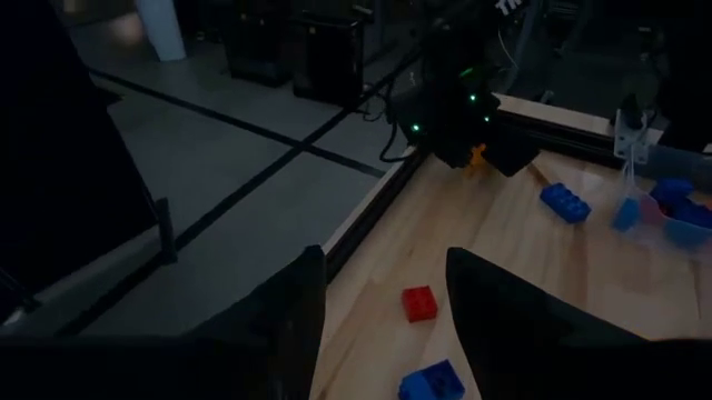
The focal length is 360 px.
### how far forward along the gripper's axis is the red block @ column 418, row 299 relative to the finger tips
9.6 inches

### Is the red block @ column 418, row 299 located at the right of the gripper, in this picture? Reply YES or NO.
YES

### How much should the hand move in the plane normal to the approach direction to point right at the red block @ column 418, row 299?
2.2 inches right, 7.2 inches down

